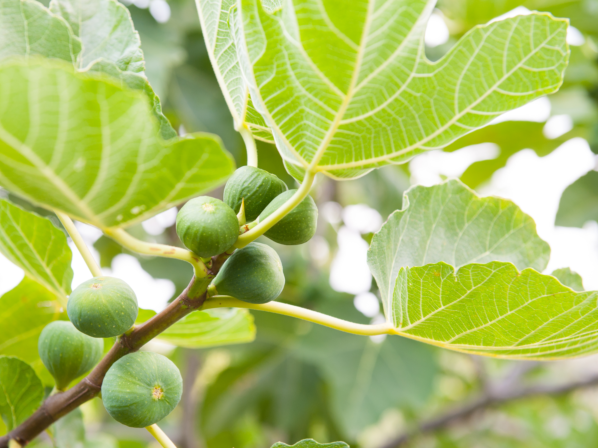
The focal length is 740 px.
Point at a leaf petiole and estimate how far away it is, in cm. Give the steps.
Position in the image: (301, 315)
Endpoints: (206, 299), (397, 333)
Apparent span = √((397 − 206)² + (333 − 299)²) = 194 px
Physical span ≈ 9.2 cm
Distance = focal length × physical span ÷ apparent span = 740 × 9.2 ÷ 194 = 35.1 cm
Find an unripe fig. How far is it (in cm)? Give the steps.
Position in the image: (141, 389)
Endpoints: (104, 406), (178, 372)
Apparent span = √((178 − 104)² + (406 − 372)²) = 81 px
Physical span ≈ 3.8 cm
Distance = focal length × physical span ÷ apparent span = 740 × 3.8 ÷ 81 = 34.7 cm
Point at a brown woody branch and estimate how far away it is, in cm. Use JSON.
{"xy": [96, 375], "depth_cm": 36.9}
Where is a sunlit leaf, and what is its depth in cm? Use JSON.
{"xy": [73, 143], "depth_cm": 26.5}
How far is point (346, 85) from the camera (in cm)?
30.8
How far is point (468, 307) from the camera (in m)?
0.346
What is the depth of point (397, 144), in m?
0.329
